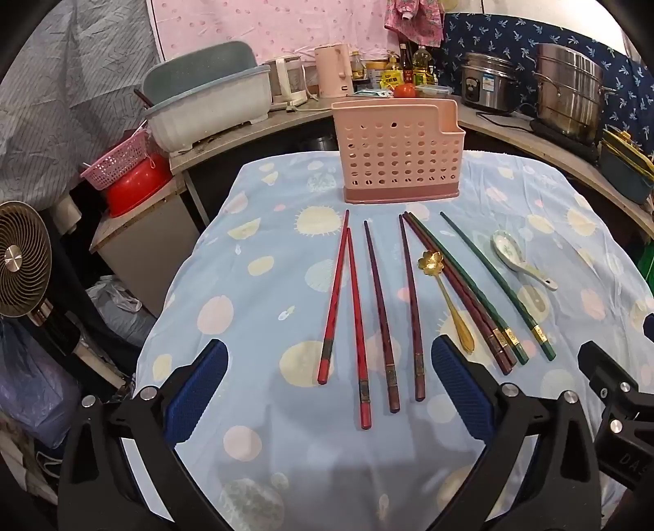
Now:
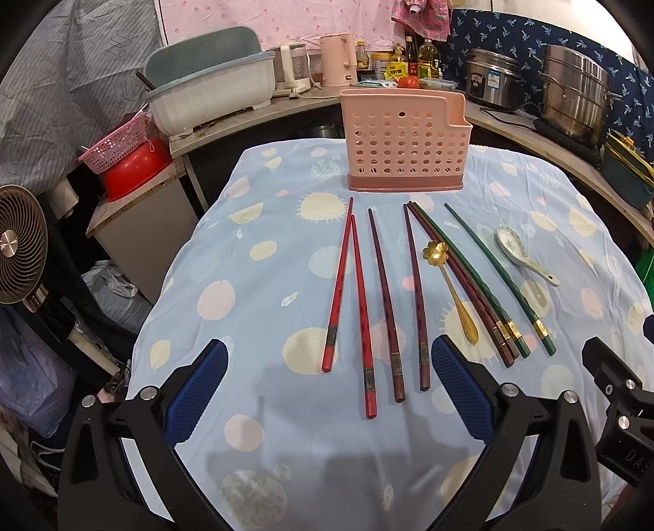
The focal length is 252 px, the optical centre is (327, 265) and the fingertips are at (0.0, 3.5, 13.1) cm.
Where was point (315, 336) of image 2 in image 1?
[311, 349]
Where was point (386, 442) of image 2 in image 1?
[381, 452]
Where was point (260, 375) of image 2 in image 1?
[258, 386]
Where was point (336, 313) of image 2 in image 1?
[331, 326]
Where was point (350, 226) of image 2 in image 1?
[346, 239]
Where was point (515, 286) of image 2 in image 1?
[512, 292]
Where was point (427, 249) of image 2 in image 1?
[423, 259]
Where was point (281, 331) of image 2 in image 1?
[278, 345]
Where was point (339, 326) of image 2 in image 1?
[335, 339]
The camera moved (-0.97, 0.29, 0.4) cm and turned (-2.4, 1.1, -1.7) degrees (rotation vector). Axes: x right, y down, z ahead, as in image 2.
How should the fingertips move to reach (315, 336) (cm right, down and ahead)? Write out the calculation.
In image 1: (311, 349)
Lens distortion: small
Without the rotation = (311, 349) rotated by (2.4, -1.1, 1.7) degrees = (304, 337)
Shift in x = 304 - 315 = -11 px
Pixels from centre = 304 - 327 = -23 px
Depth = (focal length * move right - pixels from centre * move ahead) / shift = (252 * (-0.97) - (-23) * 0.4) / (-11) = (-244.44 - (-9.2)) / (-11) = -235.24 / (-11) = 21.4 cm
Right of the camera ~ -1.1 cm
Down from the camera ~ 6.2 cm
From the fingertips = (right, down, depth) - fingertips = (-1.1, 6.2, 21.4) - (0.0, 3.5, 13.1) = (-1.1, 2.7, 8.3) cm
Is that point where the fingertips would close? no
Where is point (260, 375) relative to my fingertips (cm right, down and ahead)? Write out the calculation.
In image 1: (258, 386)
Lens distortion: too large to triangulate
Depth by eye ~ 18.8 cm
Right of the camera ~ -5.5 cm
Down from the camera ~ 9.0 cm
From the fingertips = (right, down, depth) - fingertips = (-5.5, 9.0, 18.8) - (0.0, 3.5, 13.1) = (-5.5, 5.5, 5.7) cm
Is that point where the fingertips would close? no
